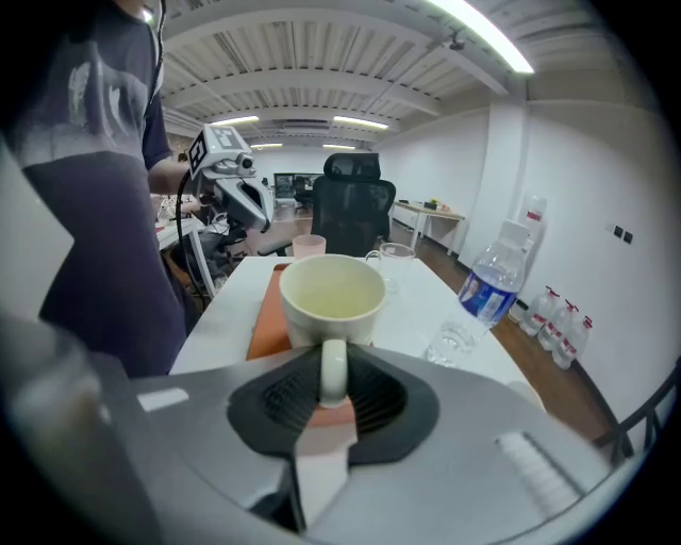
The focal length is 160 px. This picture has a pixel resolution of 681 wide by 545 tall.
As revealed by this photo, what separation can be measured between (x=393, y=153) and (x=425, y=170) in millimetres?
1550

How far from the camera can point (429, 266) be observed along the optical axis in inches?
83.85

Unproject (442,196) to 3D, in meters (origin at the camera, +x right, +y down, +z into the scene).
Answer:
(1.947, -1.348, 2.567)

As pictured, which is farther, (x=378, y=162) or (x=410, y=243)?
(x=410, y=243)

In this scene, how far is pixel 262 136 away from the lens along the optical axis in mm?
4267

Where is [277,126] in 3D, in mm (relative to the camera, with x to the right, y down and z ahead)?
(-1801, -4174, 3632)

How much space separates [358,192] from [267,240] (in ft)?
7.366

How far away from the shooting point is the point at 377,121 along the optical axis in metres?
2.969

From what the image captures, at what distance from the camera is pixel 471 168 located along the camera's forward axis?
1844mm

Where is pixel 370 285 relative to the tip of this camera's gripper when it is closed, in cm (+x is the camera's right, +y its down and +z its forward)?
(3.4, -3.8, 2.7)

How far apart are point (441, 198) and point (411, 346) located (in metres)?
3.309

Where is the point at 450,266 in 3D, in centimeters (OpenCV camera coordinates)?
(170.8, -2.1, 215.8)

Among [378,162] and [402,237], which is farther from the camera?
[402,237]

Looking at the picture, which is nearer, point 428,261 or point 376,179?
point 376,179

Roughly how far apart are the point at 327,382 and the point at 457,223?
10.453 ft

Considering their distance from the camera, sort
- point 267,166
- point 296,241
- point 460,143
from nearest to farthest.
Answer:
point 296,241, point 460,143, point 267,166

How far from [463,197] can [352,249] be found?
8.295 ft

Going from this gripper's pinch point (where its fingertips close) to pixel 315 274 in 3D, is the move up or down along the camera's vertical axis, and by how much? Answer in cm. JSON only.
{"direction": "up", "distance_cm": 4.8}

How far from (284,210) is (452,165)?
4.541 m

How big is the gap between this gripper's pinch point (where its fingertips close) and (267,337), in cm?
9.9

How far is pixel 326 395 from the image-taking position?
87 millimetres

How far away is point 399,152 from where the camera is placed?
3.586 m

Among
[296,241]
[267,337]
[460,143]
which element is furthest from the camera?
[460,143]

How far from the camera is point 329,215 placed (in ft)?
3.024

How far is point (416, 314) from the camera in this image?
317 millimetres

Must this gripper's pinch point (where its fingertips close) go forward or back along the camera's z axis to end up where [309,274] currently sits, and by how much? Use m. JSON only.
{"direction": "forward", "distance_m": 0.033}

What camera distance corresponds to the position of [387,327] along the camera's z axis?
0.941ft
